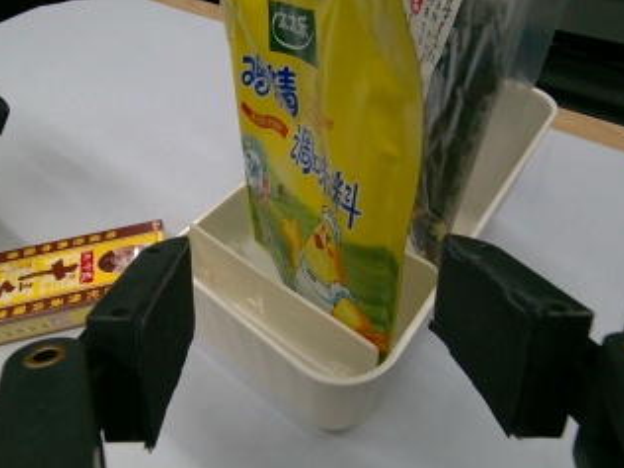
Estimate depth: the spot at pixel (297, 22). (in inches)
From the lens, the spot at pixel (297, 22) is about 6.0 in away.
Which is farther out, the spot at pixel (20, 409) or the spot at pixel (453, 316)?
Between the spot at pixel (20, 409) and the spot at pixel (453, 316), the object deeper in the scene is the spot at pixel (453, 316).
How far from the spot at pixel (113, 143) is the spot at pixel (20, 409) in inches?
In the real scene, the spot at pixel (20, 409) and the spot at pixel (113, 143) are separated by 15.2 in, point to point.
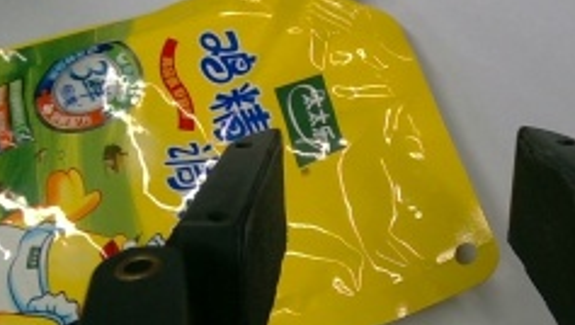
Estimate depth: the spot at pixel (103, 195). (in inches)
From the lens, the spot at pixel (103, 195) is about 7.6 in away.
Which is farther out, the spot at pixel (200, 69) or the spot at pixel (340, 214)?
Between the spot at pixel (200, 69) and the spot at pixel (340, 214), the object deeper in the scene is the spot at pixel (200, 69).
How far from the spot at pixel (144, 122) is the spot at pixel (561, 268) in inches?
In the real scene, the spot at pixel (561, 268) and the spot at pixel (144, 122) are separated by 6.3 in, point to point.
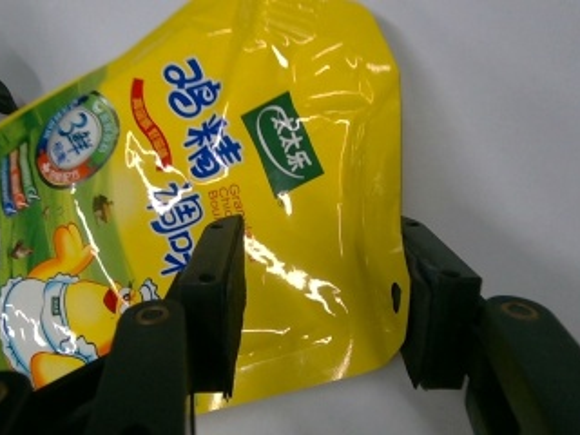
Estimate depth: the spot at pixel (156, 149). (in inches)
From the lens, the spot at pixel (156, 149) is about 5.9 in away.
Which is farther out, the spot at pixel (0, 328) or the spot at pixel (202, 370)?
Between the spot at pixel (0, 328) and the spot at pixel (202, 370), the object deeper in the scene is the spot at pixel (0, 328).
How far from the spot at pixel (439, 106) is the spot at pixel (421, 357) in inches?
In the real scene, the spot at pixel (421, 357) and the spot at pixel (439, 106) are separated by 3.2 in, point to point.
